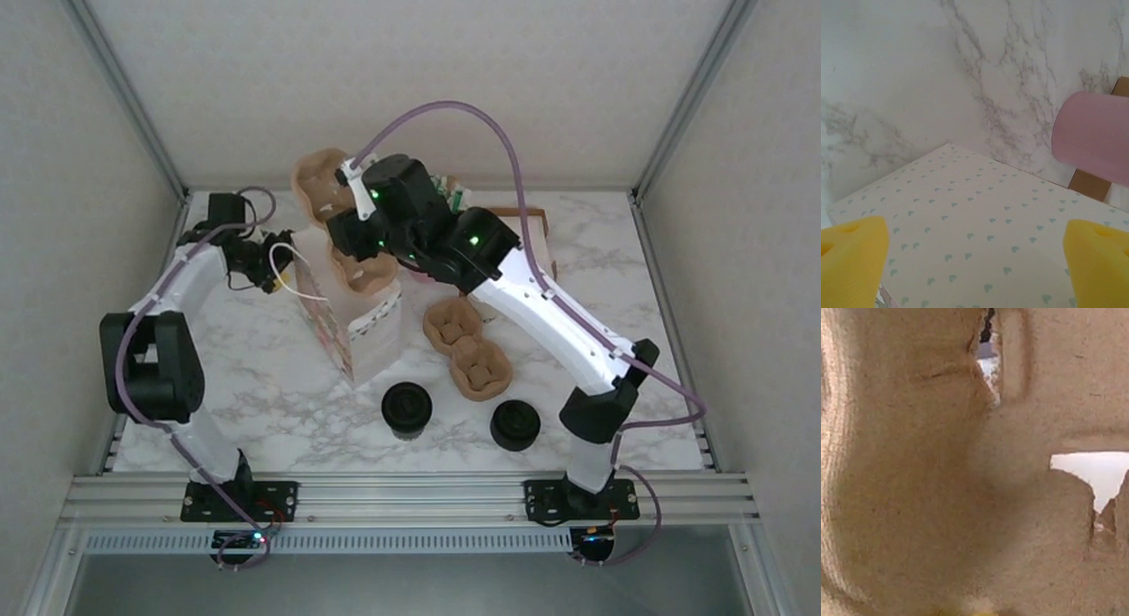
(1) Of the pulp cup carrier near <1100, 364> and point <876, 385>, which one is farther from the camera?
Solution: the pulp cup carrier near <1100, 364>
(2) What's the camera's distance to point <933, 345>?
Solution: 0.105 meters
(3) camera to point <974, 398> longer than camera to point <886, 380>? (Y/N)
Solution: Y
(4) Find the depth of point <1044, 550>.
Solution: 0.097 meters
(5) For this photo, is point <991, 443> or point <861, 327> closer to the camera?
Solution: point <861, 327>
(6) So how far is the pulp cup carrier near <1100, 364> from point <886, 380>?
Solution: 0.044 meters
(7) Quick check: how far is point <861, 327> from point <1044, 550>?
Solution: 0.045 meters
